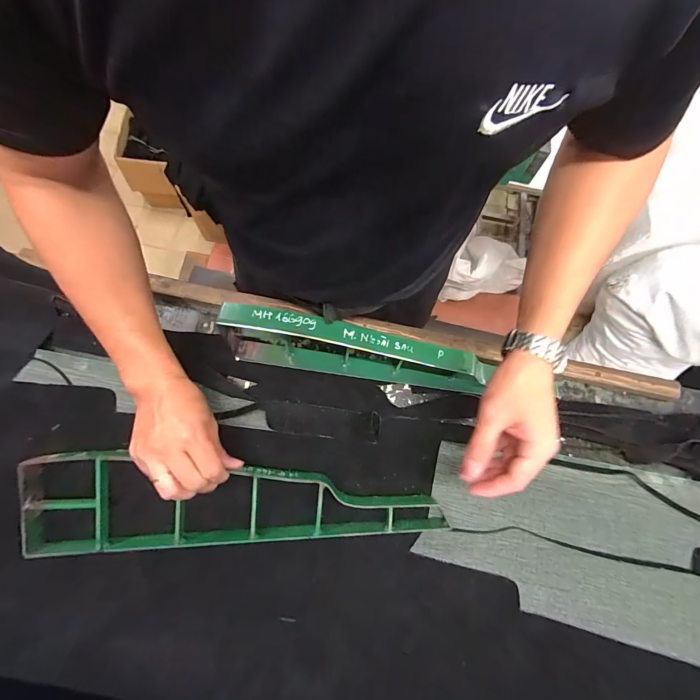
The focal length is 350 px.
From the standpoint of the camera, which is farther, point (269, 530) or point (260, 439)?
point (260, 439)

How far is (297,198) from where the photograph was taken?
0.247 metres

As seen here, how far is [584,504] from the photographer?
0.466 metres

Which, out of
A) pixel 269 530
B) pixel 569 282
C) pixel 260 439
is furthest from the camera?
pixel 260 439

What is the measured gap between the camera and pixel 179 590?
0.423 meters

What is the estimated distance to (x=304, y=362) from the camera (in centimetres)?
53.7

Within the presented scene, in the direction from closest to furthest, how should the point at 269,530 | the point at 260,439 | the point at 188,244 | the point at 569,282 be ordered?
1. the point at 569,282
2. the point at 269,530
3. the point at 260,439
4. the point at 188,244

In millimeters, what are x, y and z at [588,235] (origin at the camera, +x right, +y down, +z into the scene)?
(231, -111, 341)

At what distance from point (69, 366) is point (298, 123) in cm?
46.6

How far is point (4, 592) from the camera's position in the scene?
405mm

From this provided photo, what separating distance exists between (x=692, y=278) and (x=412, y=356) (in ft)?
3.805

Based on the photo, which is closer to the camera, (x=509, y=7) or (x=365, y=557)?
(x=509, y=7)

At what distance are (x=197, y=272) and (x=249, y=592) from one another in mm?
1449

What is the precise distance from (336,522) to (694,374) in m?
1.689

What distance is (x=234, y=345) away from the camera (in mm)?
503

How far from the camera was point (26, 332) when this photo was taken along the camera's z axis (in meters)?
0.508

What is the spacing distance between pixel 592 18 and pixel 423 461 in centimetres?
44.2

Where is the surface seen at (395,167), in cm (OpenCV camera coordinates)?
(2.8, -11.5, 22.2)

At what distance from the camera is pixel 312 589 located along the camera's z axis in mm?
413

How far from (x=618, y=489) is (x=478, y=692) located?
0.991ft

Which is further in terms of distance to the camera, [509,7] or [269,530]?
[269,530]

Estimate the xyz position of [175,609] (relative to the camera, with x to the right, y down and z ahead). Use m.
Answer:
(-0.205, 0.305, 0.414)

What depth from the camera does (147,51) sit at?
0.164 metres
